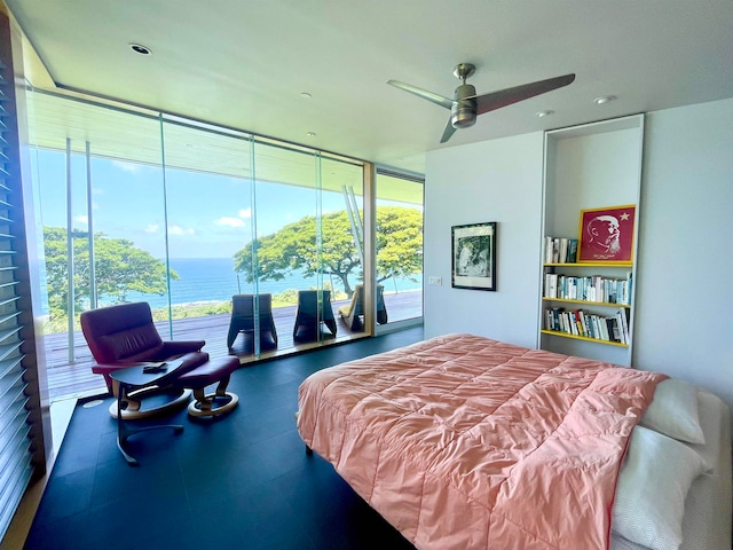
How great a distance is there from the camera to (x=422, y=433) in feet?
5.02

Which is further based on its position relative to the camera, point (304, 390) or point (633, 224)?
point (633, 224)

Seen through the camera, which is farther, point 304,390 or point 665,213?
point 665,213

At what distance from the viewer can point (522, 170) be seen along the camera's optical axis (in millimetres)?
3727

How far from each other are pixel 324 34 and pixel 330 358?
368cm

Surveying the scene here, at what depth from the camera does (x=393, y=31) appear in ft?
6.62

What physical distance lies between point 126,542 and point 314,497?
0.97 metres

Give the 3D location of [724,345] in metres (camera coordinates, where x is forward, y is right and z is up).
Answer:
(2.79, 3.13, -0.62)

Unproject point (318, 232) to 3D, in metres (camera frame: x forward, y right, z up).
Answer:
(5.04, -0.75, 0.68)

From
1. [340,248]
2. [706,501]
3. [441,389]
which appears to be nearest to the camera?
[706,501]

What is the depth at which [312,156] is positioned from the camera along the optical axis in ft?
15.7

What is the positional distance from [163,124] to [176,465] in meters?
3.39

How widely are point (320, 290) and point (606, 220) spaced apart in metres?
3.82

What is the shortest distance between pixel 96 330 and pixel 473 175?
4.37 meters

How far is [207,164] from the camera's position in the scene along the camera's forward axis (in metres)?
4.23

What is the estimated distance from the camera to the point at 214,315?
4.45 m

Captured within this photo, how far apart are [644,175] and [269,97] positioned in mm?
3678

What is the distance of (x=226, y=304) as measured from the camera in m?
4.34

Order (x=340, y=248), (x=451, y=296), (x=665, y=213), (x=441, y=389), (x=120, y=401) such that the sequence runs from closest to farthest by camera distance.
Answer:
1. (x=441, y=389)
2. (x=120, y=401)
3. (x=665, y=213)
4. (x=451, y=296)
5. (x=340, y=248)

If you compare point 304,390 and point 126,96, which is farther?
point 126,96

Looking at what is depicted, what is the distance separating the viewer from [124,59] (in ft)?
7.84

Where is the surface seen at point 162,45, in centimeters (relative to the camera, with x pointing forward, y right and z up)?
(220, -141, 158)

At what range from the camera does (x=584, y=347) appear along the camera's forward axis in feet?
11.9
